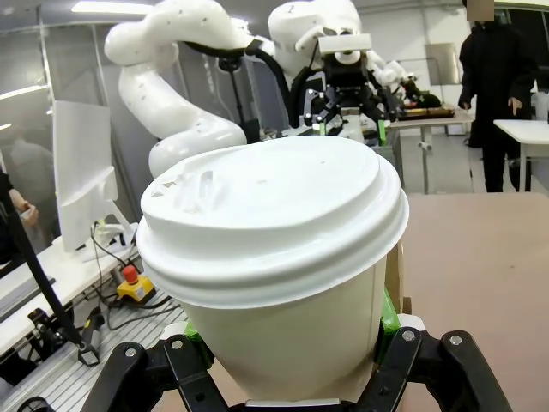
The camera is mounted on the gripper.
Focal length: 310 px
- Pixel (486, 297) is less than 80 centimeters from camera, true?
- yes
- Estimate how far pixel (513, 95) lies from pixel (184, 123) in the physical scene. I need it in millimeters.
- About 1832 millimeters apart.
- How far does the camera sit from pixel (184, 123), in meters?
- Its depth is about 0.65 meters.
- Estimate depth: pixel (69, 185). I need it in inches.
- Looks like 27 inches.
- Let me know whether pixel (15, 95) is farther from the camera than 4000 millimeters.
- no
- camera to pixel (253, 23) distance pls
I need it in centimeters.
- Depth: 501 centimeters.
